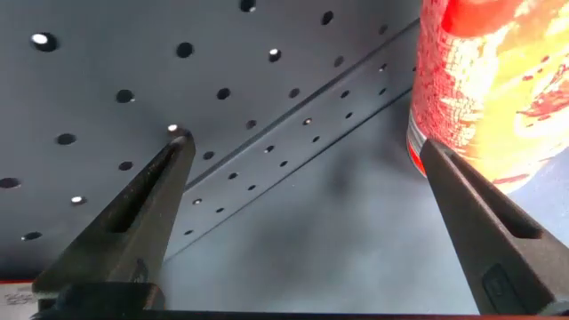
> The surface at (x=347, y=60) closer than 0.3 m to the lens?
yes
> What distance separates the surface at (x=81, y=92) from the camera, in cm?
8.8 cm
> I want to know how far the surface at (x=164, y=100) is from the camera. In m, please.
0.105 m
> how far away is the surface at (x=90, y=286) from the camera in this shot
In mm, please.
63 mm
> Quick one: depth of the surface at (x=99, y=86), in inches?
3.5 in
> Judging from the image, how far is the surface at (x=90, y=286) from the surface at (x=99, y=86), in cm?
5.9 cm
